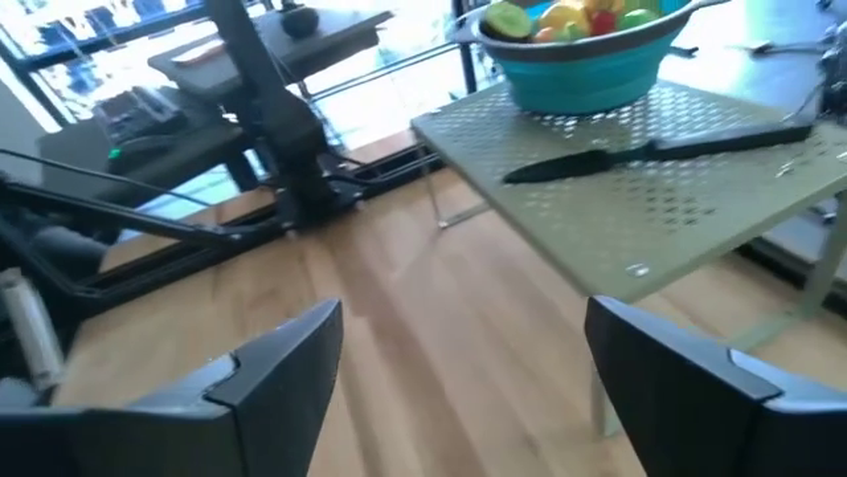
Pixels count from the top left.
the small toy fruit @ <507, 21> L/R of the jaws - Right.
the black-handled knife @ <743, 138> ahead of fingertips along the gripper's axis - 21.2 centimeters.
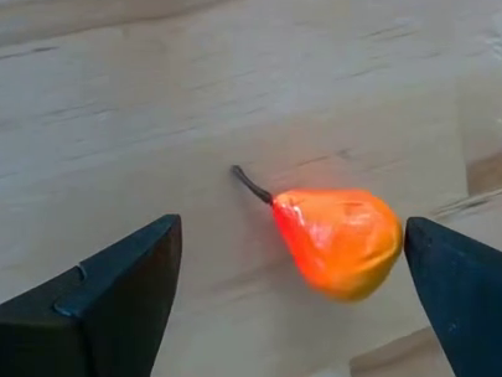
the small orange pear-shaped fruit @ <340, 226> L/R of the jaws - Right.
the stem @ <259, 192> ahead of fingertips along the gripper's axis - 1.5 centimeters.
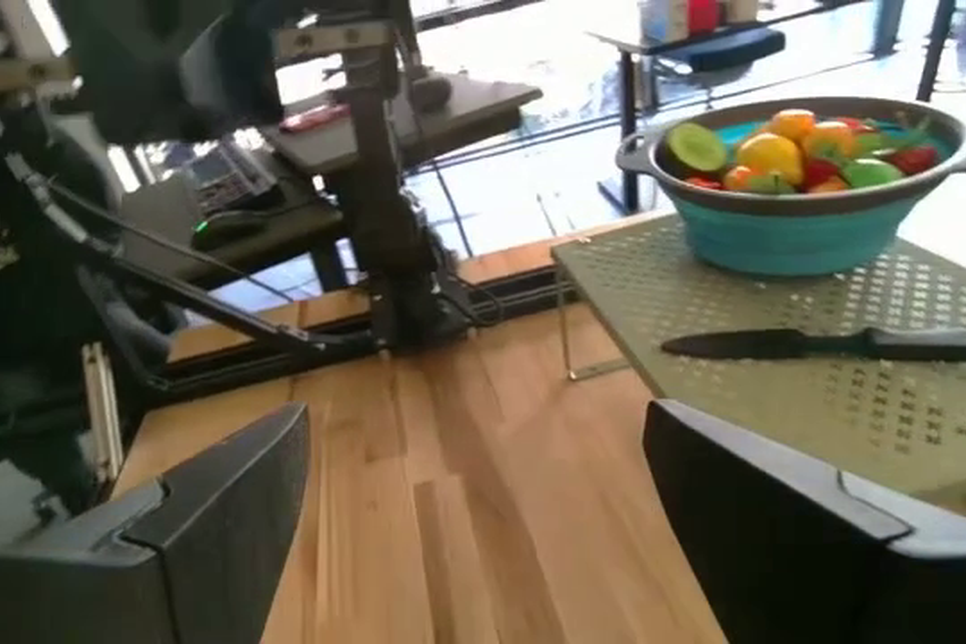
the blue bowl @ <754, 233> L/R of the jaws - Right.
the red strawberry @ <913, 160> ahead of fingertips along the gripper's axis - 29.3 centimeters.
